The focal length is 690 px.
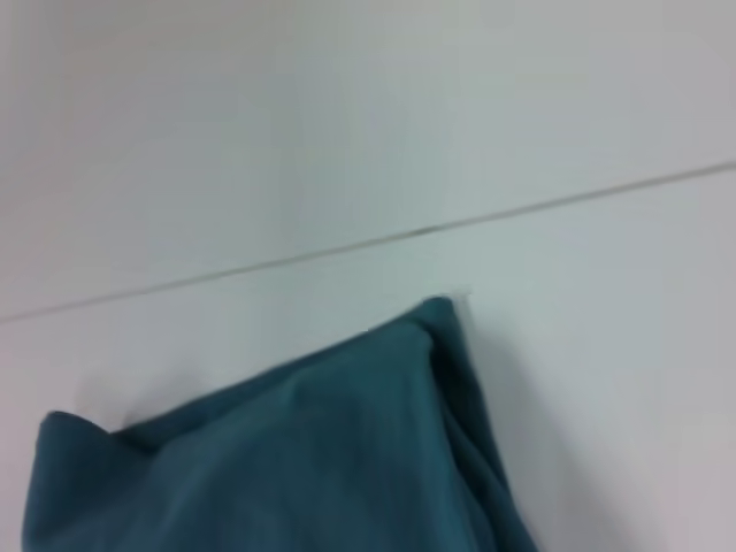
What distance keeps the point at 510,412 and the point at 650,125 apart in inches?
6.17

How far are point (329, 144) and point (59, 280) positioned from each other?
0.23 metres

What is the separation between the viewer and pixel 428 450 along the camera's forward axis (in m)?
0.28

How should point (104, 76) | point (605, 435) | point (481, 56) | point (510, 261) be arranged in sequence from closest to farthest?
point (605, 435)
point (510, 261)
point (481, 56)
point (104, 76)

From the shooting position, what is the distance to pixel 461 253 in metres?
0.36

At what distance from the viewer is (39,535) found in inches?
12.05

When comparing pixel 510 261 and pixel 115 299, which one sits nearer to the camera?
pixel 510 261

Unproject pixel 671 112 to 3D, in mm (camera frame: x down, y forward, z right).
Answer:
(-81, 341, 143)

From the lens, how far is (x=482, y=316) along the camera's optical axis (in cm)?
33.5

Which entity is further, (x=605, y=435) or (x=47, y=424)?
(x=47, y=424)

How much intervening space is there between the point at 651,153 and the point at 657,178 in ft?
0.05

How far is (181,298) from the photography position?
440 mm

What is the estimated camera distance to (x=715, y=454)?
0.866ft

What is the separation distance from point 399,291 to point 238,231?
133 mm

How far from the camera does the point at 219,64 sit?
54.1 cm

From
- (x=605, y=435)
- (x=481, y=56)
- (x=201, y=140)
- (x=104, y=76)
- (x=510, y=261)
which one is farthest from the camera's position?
(x=104, y=76)

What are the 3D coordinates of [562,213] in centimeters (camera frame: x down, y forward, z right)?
(-3.2, 34.2, 9.2)

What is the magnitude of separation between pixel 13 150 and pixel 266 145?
11.75 inches

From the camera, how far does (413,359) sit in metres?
0.31

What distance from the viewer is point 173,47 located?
0.58 metres

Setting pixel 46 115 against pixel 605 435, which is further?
pixel 46 115

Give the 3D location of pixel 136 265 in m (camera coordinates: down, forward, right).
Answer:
(-0.009, 0.477, -0.163)

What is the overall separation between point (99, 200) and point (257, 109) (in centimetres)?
14.5
